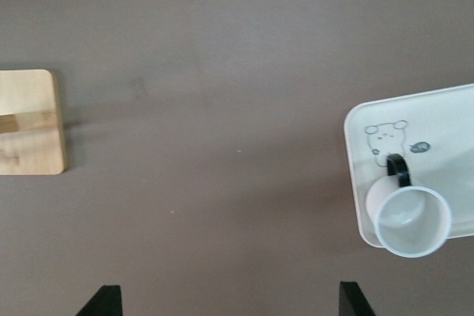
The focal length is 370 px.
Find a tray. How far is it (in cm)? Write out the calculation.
Location: (442, 129)
Endpoints: (449, 88), (470, 235)
Size in pixels = sqrt((470 - 449)^2 + (235 - 88)^2) = 148 px
Physical size: about 21.9 cm
Depth = focal length * physical size / size in pixels = 370 * 21.9 / 148 = 54.7 cm
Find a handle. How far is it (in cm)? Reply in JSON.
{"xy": [396, 163], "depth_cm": 49.4}
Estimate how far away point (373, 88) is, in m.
0.52
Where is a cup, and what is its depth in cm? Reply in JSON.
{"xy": [410, 215], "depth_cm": 54.6}
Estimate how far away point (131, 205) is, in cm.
57.8
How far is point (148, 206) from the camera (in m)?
0.58
